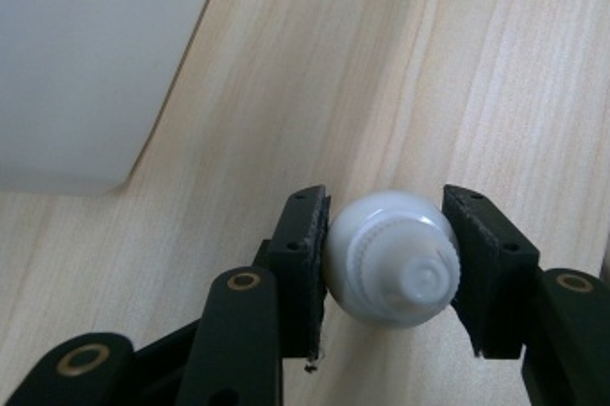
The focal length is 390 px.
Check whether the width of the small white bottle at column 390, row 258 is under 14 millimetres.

no

